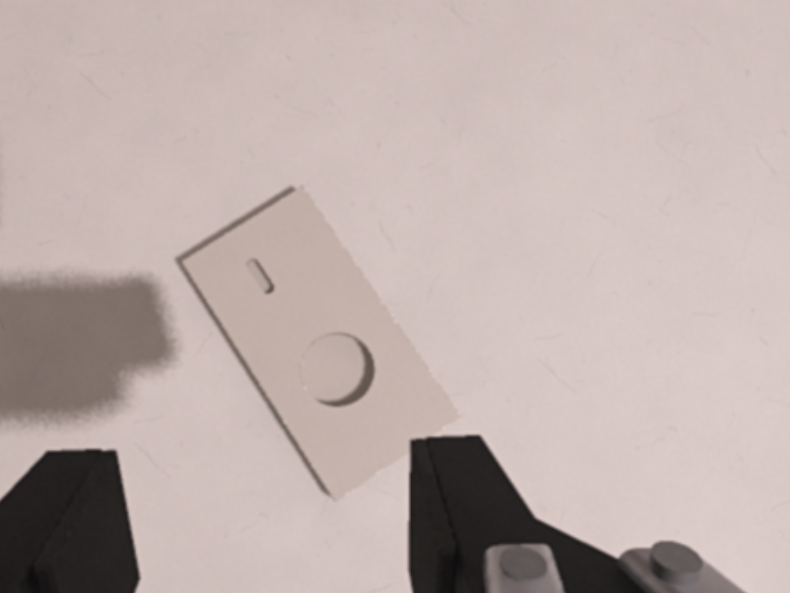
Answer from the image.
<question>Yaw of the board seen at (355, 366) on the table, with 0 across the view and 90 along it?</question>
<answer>About 55 degrees</answer>
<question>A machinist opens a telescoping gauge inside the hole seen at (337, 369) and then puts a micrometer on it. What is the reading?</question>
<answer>About 3 cm</answer>
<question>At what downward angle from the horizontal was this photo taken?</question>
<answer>About 76 degrees</answer>
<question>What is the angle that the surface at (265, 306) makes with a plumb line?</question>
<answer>About 90 degrees</answer>
